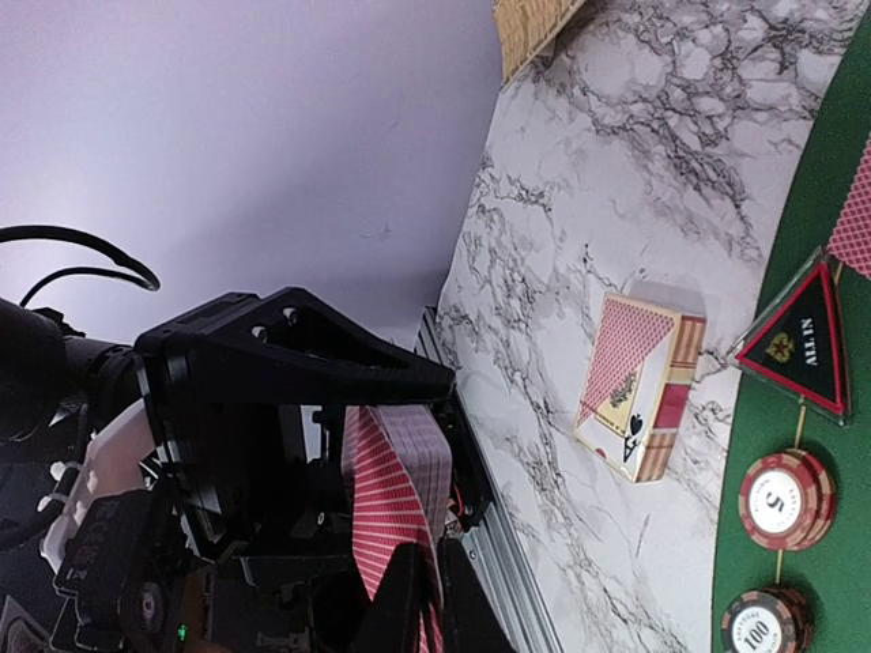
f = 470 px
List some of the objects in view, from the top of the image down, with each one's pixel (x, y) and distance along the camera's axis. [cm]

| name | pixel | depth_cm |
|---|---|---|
| woven wicker basket | [526, 27] | 37.5 |
| black triangular all-in button | [796, 344] | 14.8 |
| playing card box | [641, 370] | 22.3 |
| red poker chip | [780, 497] | 14.0 |
| black poker chip | [758, 621] | 12.9 |

